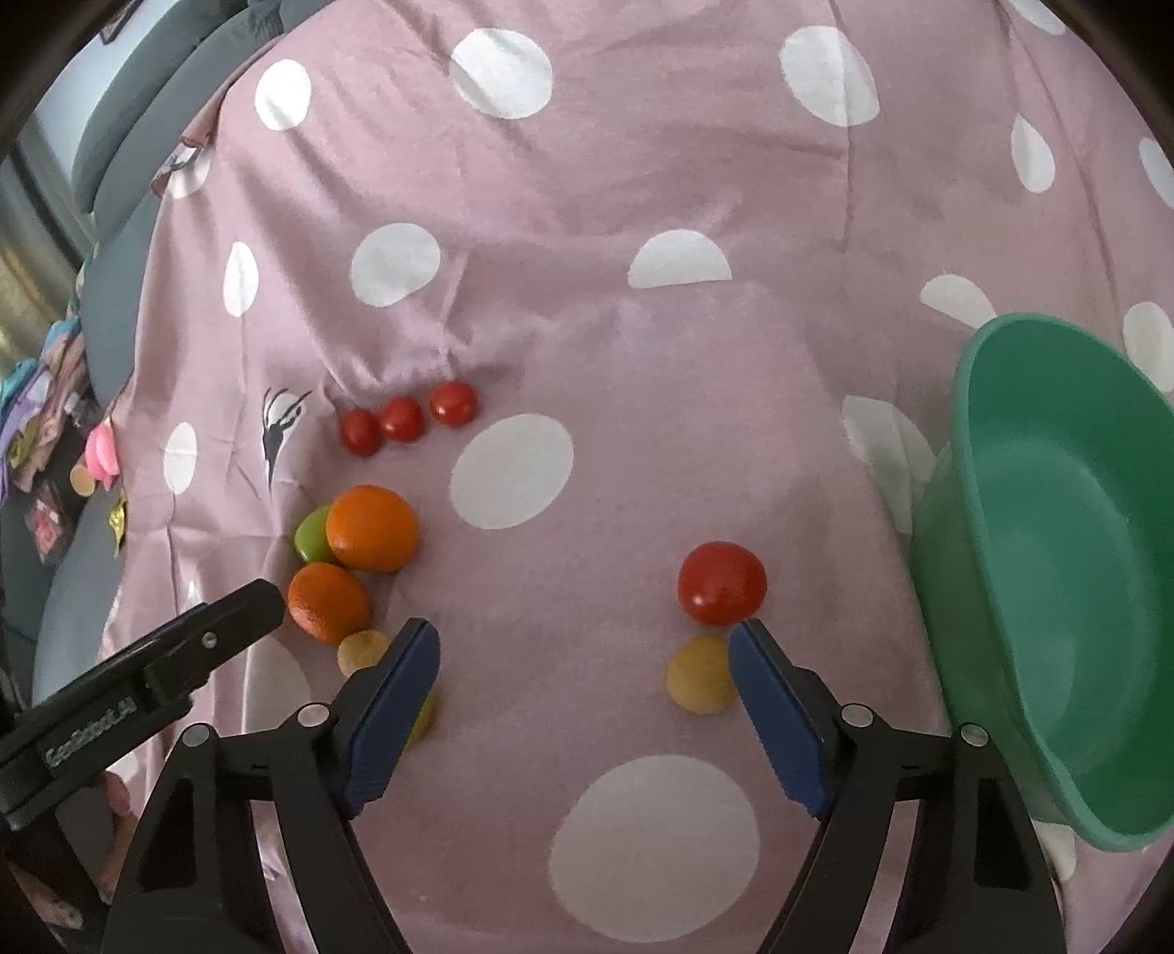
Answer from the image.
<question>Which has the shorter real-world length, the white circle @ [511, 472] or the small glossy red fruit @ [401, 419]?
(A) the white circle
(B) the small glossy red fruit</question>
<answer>(B) the small glossy red fruit</answer>
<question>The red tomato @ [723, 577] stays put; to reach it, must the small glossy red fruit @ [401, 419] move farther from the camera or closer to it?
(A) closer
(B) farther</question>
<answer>(A) closer</answer>
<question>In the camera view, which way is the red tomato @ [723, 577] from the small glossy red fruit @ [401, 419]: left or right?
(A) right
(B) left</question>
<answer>(A) right</answer>
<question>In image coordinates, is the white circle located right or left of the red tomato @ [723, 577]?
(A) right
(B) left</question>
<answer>(B) left</answer>
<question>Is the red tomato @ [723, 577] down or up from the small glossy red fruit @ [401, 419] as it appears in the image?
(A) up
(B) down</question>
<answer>(B) down</answer>
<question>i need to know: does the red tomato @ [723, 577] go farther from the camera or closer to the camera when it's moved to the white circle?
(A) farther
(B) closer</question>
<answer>(A) farther</answer>
